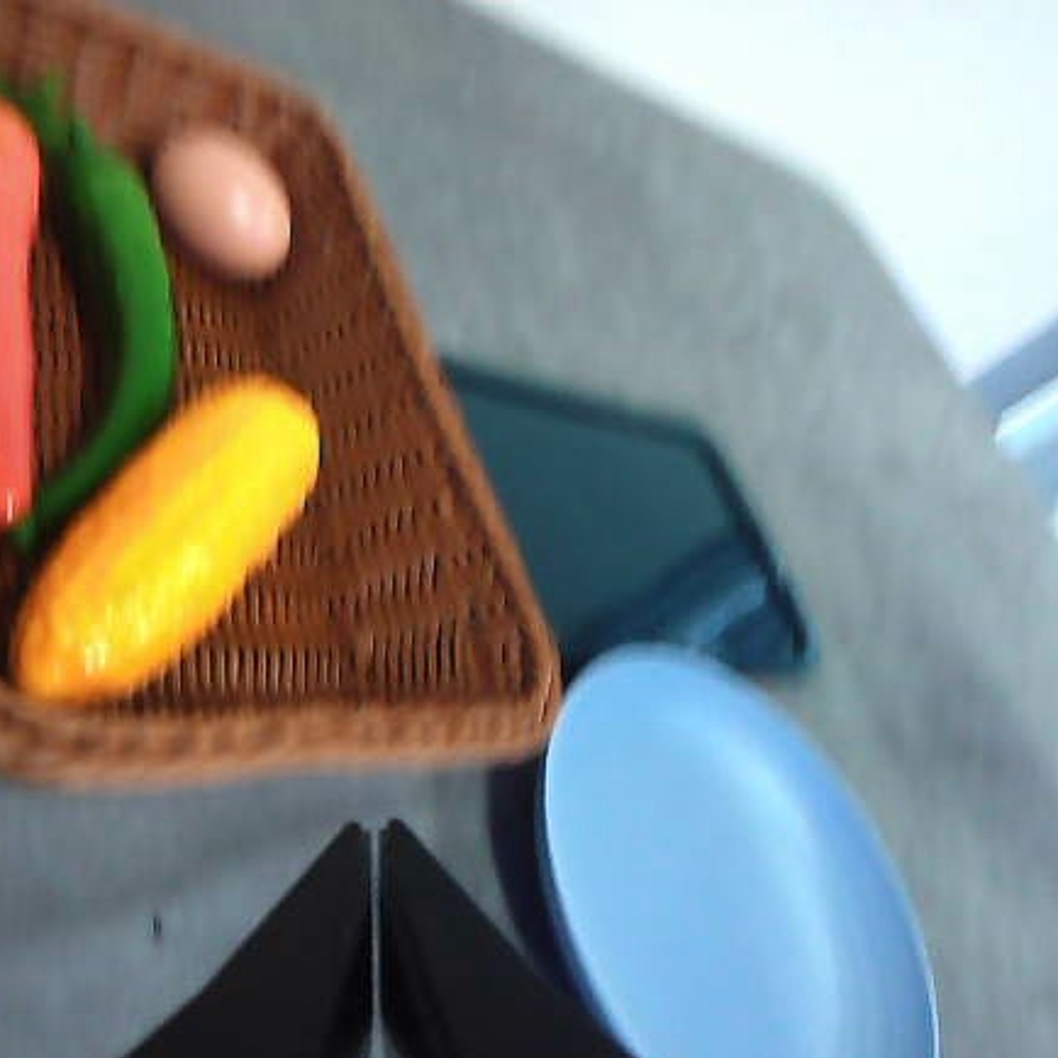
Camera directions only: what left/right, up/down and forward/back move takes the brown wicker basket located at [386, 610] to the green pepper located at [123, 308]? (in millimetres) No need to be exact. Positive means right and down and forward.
-84, -97, -16

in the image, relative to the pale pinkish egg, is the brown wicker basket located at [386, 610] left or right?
right

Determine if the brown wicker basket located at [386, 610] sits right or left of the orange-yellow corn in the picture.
right

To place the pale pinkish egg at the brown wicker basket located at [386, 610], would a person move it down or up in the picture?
down

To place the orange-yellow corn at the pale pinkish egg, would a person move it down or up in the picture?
up

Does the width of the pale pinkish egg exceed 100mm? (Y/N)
N

